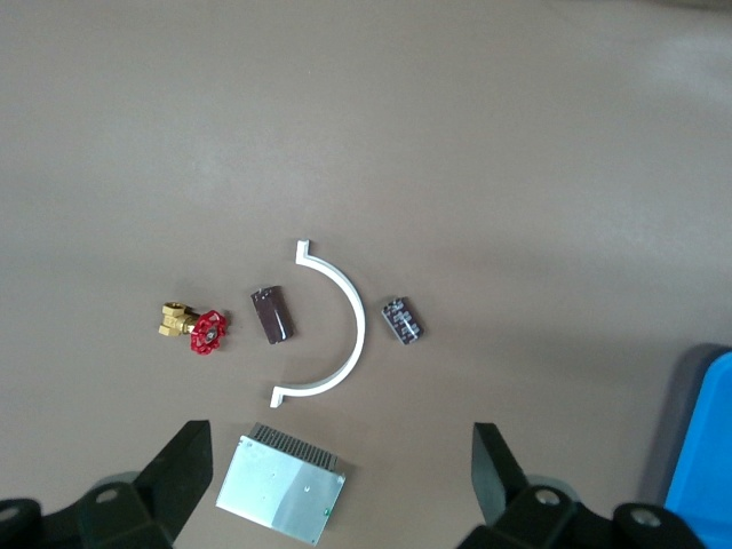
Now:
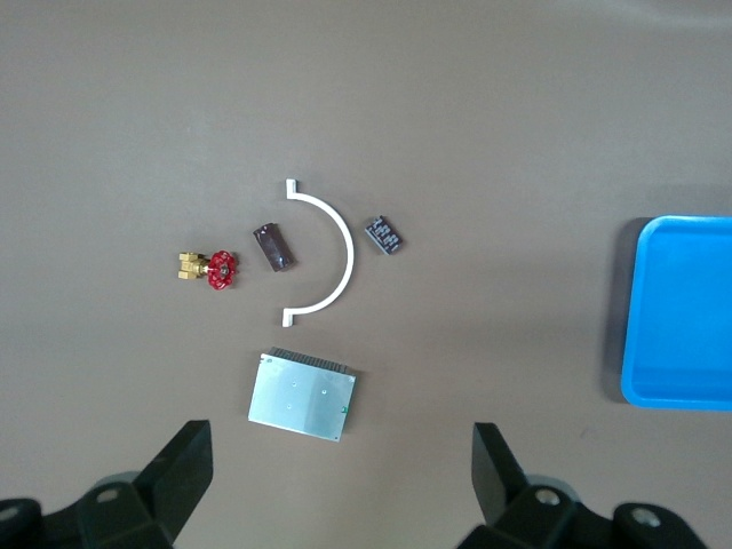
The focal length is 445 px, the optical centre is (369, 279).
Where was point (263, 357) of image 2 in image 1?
[243, 439]
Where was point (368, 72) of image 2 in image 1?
[413, 128]
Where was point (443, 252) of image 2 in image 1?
[469, 348]
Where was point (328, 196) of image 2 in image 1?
[345, 264]
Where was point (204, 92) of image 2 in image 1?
[217, 123]
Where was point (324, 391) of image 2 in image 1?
[307, 488]
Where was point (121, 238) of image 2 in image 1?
[101, 275]
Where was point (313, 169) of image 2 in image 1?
[332, 231]
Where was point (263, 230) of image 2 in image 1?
[263, 295]
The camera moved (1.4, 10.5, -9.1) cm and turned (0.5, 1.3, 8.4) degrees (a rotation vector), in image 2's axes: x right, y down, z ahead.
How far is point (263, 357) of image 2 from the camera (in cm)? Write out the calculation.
Match in image 1: (243, 439)
Lens distortion: small
Corrected for the turn = (243, 439) rotated by (-0.5, -1.3, -8.4) degrees = (257, 462)
Disparity in y = 462 - 357 = 105 px
Pixels from centre = 462 - 279 = 183 px
Depth = (focal length * move down - pixels from centre * move ahead) / disparity = (445 * 10.5 - 183 * (-9.1)) / 105 = (4672.5 - (-1665.3)) / 105 = 6337.8 / 105 = 60.4 cm
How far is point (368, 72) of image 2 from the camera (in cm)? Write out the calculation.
Match in image 1: (413, 128)
Lens distortion: small
Corrected for the turn = (413, 128) rotated by (-0.5, -1.3, -8.4) degrees = (381, 128)
Disparity in y = 128 - 72 = 56 px
Pixels from centre = 128 - 279 = -151 px
Depth = (focal length * move down - pixels from centre * move ahead) / disparity = (445 * 10.5 - (-151) * (-9.1)) / 56 = (4672.5 - 1374.1) / 56 = 3298.4 / 56 = 58.9 cm
